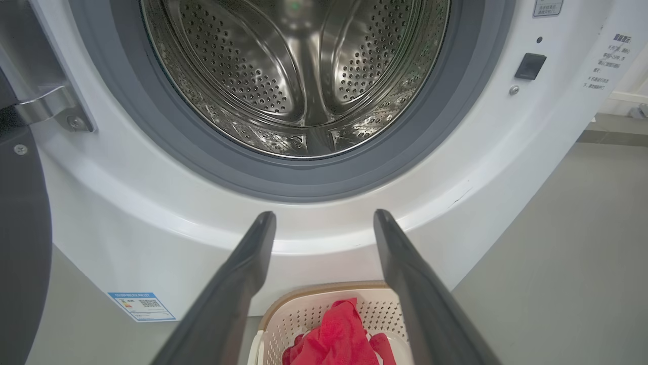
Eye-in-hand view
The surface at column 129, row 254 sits thirty-one centimetres from the camera.
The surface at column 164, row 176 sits twenty-seven centimetres from the camera.
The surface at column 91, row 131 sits twenty-two centimetres from the camera.
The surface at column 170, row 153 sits twenty-six centimetres from the camera.
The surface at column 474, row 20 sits twenty centimetres from the camera.
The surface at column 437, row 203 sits thirty-one centimetres from the camera.
